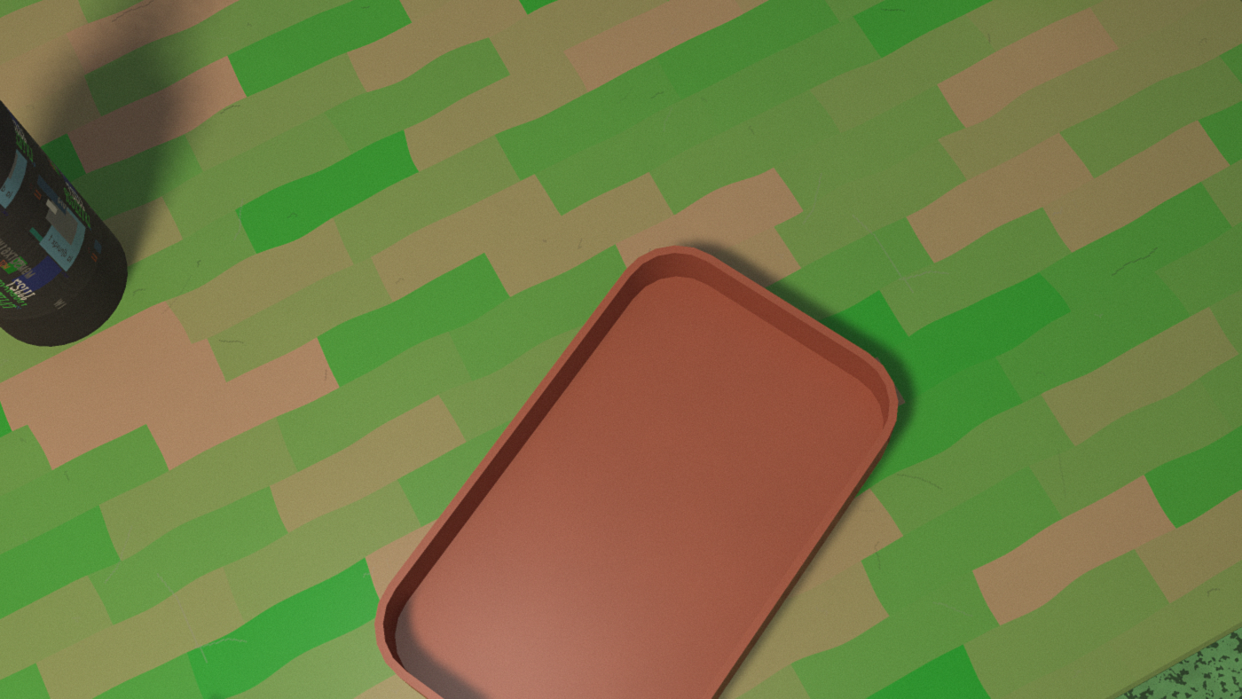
Query: am i right that the spot at (43, 140) is further from camera than the spot at (841, 698)
Result: Yes
Query: What is the depth value of the tray at (644, 498) (millimetres)? Roughly is fine.
Result: Around 828 mm
Query: depth from camera for the spot at (760, 425)
Give it in millimetres. Roughly is fine.
Result: Around 837 mm
Query: From this vantage point, how far off is the spot at (468, 616) (millimetres)? Roughly is fine.
Result: Around 812 mm
Query: Based on this photo, what's the distance between the spot at (569, 415) and the tray at (644, 498) (millimetres)? Roughly is fine.
Result: Around 58 mm
Query: Depth of the spot at (42, 290) from the viewer (millimetres)? Roughly is fine.
Result: Around 817 mm
Query: What distance separates the spot at (57, 135) from the camera (millimetres)? Roughly is fine.
Result: Around 918 mm
